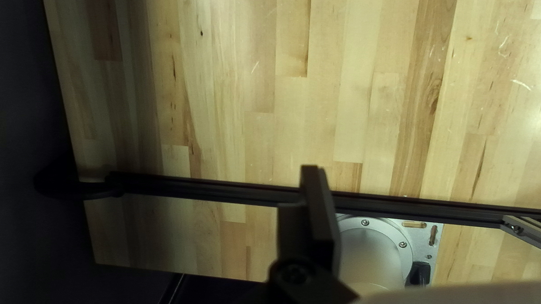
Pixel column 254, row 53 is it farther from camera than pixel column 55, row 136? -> no
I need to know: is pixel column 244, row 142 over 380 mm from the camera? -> yes
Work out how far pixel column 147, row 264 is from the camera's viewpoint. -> 671 mm
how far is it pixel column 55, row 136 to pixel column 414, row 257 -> 490 mm
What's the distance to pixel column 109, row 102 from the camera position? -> 574 mm
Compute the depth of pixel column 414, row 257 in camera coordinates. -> 591 mm
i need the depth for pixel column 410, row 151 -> 542 mm
